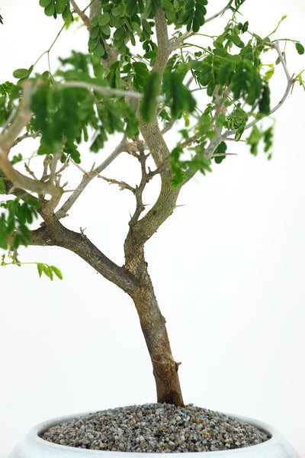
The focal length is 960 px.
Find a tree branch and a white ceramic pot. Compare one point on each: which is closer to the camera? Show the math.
Tree branch: pixel (83, 252), depth ≈ 88.1 cm
White ceramic pot: pixel (63, 450), depth ≈ 77.8 cm
Comparison: 77.8 < 88.1
Closer: white ceramic pot
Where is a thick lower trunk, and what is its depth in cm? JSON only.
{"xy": [154, 331], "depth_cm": 91.6}
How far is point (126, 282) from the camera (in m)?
0.90
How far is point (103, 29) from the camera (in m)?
0.80
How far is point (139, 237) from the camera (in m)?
0.89
